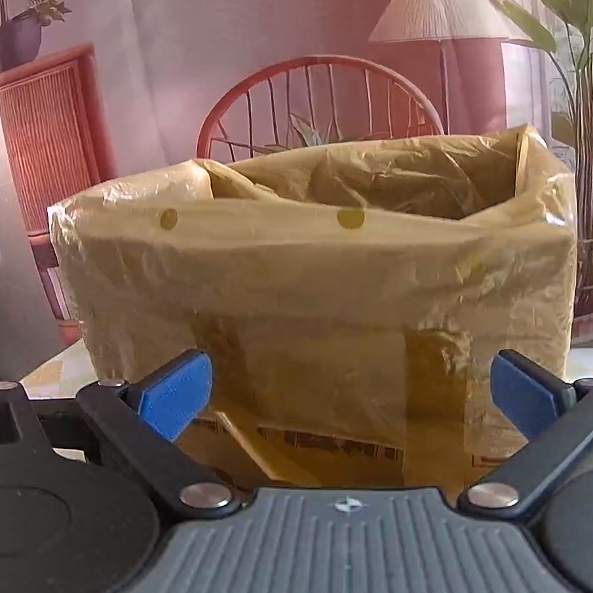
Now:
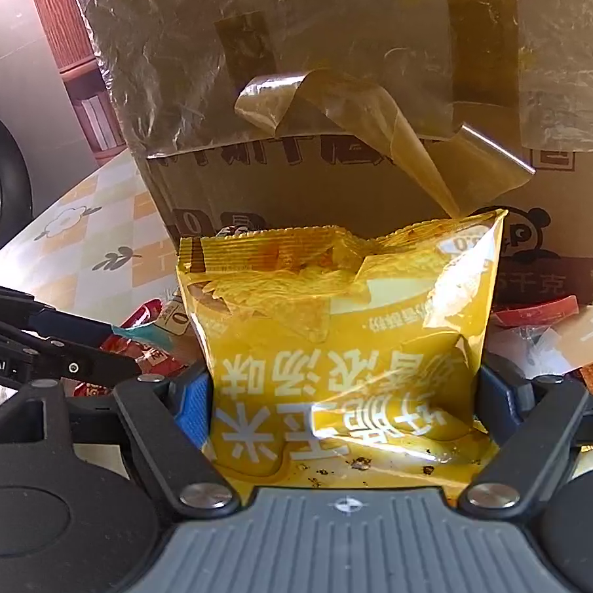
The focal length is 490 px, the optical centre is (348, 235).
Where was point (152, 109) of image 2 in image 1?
[125, 368]
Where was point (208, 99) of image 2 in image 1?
hidden
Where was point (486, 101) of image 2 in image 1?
[435, 419]
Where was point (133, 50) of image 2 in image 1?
[108, 314]
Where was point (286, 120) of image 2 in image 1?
[253, 410]
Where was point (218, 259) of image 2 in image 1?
hidden
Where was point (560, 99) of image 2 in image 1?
[501, 417]
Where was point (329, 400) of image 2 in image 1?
out of view
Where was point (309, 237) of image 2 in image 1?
hidden
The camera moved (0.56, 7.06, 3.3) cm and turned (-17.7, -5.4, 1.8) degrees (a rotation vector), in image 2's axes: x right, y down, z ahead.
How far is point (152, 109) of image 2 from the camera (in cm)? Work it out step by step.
In image 1: (125, 368)
Lens distortion: too large to triangulate
Depth by eye ≈ 26.4 cm
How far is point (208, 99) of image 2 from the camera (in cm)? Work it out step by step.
In image 1: hidden, so can't triangulate
Depth by eye ≈ 24.2 cm
